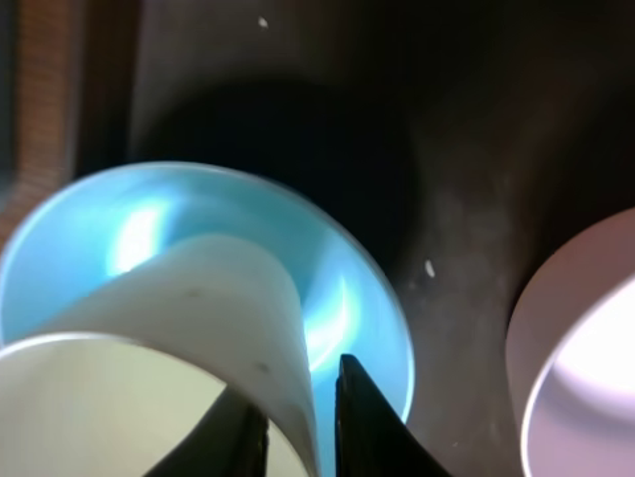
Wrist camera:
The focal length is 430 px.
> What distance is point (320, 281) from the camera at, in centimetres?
about 15.6 centimetres
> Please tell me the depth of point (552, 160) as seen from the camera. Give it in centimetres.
about 14.1 centimetres
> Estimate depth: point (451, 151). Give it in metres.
about 0.141 metres
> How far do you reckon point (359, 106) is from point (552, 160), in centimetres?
about 6.5 centimetres
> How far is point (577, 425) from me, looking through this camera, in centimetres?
about 16.4 centimetres
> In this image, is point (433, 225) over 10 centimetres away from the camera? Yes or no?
yes
